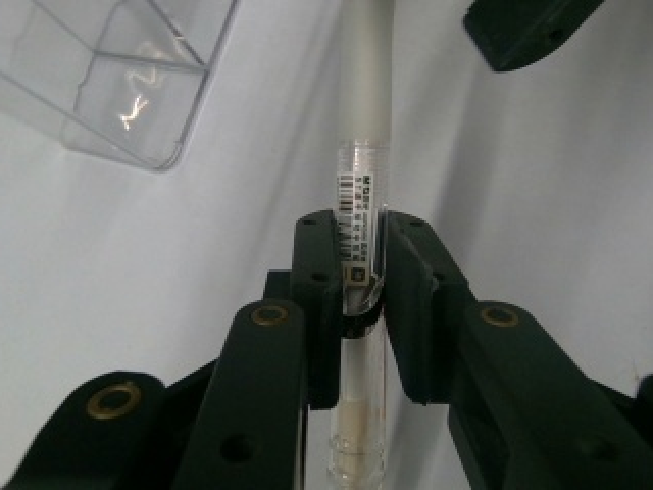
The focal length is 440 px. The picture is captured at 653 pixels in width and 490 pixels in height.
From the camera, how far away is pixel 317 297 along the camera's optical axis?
0.075 meters

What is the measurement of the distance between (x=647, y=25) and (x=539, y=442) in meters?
0.157

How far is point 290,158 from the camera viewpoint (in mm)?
162

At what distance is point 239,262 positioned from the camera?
0.518ft

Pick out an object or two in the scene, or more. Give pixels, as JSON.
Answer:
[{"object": "clear plastic pen", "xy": [362, 217]}]

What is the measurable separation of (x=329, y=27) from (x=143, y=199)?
0.097 meters

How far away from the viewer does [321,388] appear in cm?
7.7

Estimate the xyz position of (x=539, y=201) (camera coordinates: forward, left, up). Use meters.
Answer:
(0.140, -0.068, 0.014)

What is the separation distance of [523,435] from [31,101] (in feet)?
0.739

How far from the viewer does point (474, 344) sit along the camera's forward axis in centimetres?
6.5

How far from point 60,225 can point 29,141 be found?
0.142 ft

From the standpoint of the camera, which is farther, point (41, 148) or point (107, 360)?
point (41, 148)

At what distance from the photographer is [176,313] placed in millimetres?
159

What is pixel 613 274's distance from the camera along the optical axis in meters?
0.132

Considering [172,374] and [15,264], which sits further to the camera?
[15,264]

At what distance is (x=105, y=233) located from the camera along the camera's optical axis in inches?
6.77

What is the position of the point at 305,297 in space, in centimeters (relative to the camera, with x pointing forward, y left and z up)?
(7.6, 0.4, -0.9)

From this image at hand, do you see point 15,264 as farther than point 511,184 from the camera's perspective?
Yes
